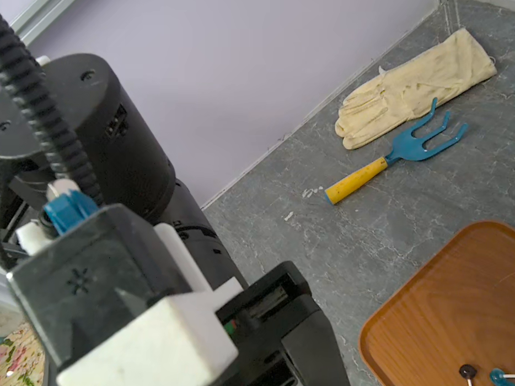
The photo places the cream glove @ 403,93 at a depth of 613 mm.
